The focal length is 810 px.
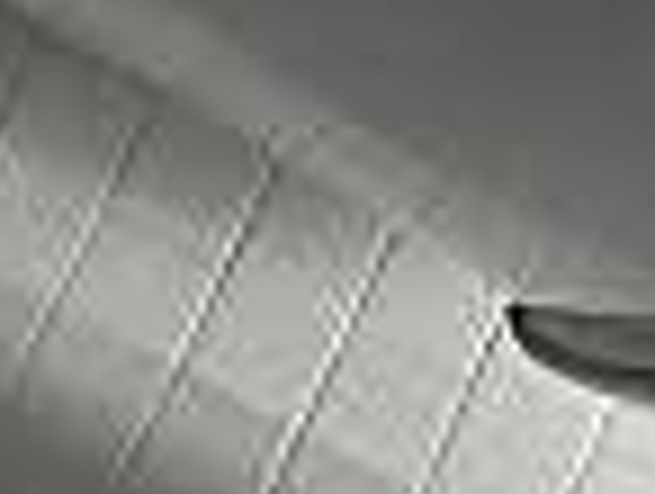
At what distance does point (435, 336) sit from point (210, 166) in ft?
0.597

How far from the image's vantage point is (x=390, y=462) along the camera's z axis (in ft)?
1.700

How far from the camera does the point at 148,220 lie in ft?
1.703

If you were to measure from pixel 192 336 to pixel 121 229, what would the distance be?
3.50 inches

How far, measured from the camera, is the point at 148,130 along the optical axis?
50.7 centimetres

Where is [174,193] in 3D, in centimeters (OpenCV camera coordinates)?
(-9.9, -3.5, 51.3)

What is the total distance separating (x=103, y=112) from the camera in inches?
19.97

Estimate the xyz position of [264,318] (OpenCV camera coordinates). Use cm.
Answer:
(-4.3, 4.8, 53.8)

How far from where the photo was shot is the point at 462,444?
20.12 inches

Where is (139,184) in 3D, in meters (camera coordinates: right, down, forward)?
(-0.123, -0.041, 0.514)

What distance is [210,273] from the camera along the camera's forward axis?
1.743 feet

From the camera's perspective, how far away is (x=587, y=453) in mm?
513

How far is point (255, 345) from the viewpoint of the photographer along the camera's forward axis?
0.542 metres

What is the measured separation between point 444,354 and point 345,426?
3.19 inches

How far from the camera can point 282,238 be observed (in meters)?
0.520
